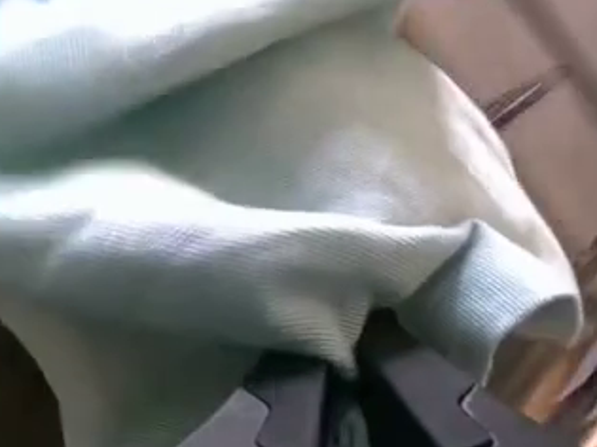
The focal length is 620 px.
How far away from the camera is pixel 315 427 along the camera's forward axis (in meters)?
0.065

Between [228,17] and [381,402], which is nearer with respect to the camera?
[381,402]

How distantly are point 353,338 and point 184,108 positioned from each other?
0.179ft

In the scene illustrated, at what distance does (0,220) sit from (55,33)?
0.118 feet

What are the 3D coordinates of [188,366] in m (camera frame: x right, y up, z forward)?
(-0.020, -0.026, 0.110)

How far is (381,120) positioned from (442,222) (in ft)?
0.073

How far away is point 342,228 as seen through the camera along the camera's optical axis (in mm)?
94

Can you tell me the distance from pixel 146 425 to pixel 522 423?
0.076m

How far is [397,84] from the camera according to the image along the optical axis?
122 mm

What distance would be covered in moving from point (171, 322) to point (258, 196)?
1.11 inches

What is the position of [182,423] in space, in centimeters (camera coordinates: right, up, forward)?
(-2.2, -3.8, 11.5)

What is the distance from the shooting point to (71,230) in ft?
0.328

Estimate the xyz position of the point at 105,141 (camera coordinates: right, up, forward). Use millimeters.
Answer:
(-37, 16, 117)

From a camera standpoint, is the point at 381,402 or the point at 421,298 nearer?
the point at 381,402

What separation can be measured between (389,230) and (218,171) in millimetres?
36

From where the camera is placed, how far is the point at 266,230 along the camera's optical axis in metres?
0.092

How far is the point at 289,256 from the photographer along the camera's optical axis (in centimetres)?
9.2

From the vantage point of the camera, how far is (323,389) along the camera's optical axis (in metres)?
0.074

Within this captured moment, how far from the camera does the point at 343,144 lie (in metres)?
0.113

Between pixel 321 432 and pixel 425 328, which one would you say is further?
pixel 425 328

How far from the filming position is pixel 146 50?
10.8cm
